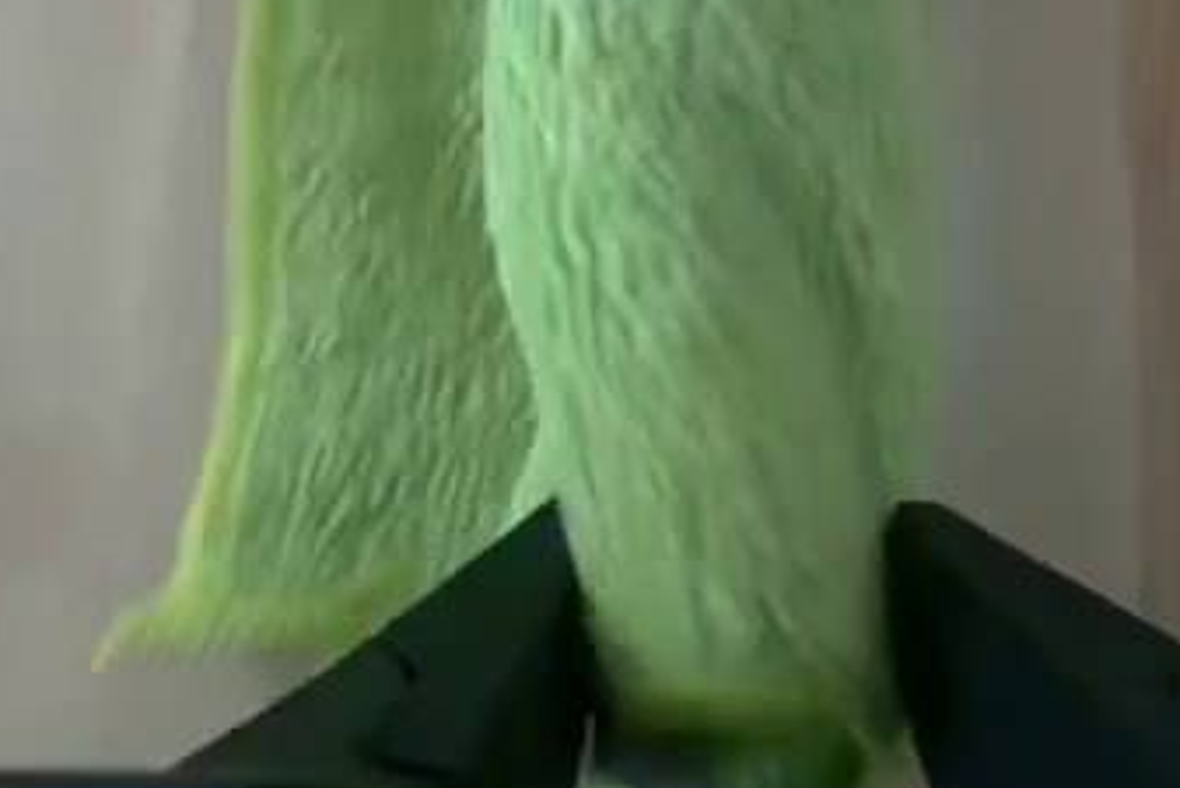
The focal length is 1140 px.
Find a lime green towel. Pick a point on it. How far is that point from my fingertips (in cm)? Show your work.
Where the fingertips would meet: at (766, 558), depth ≈ 11.0 cm
Lime green towel: at (575, 260), depth ≈ 9.7 cm
Ahead = object depth - fingertip depth = 9.7 - 11.0 = -1.3 cm
Right of the fingertips ≈ -1.7 cm
Down from the fingertips ≈ -2.8 cm
Distance = √(ahead² + right² + down²) = √((-1.3)² + (-1.7)² + (-2.8)²) = 3.5 cm
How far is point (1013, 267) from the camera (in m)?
0.126
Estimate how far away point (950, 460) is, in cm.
12.1
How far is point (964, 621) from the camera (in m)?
0.087
